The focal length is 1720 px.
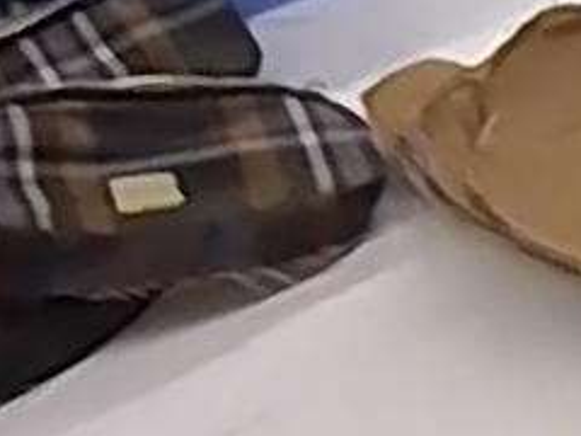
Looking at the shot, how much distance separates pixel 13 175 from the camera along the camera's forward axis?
60.5cm

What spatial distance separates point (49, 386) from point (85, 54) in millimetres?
138

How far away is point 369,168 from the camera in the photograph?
649 mm

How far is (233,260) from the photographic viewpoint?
61.1 centimetres

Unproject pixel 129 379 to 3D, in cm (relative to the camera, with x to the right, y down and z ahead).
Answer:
(-5.6, 5.7, 60.6)

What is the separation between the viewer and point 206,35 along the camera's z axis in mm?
692

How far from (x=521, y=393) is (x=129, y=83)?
0.188 meters

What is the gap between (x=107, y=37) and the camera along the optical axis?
0.675 m

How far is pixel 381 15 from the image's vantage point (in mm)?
755

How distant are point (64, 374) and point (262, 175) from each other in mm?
103

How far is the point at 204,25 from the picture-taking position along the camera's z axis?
69.2cm

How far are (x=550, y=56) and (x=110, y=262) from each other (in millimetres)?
181

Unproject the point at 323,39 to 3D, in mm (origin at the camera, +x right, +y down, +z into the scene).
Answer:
(14, -77, 746)

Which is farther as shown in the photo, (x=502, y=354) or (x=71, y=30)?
(x=71, y=30)

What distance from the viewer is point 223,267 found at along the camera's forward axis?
0.611m

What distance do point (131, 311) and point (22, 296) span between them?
0.041 meters

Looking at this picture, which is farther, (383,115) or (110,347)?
(383,115)

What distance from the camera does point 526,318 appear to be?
0.601 m

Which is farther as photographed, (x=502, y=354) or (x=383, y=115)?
(x=383, y=115)

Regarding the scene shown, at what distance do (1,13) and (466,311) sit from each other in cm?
22.2

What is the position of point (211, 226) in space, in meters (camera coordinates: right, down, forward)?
(-0.028, 0.003, 0.616)
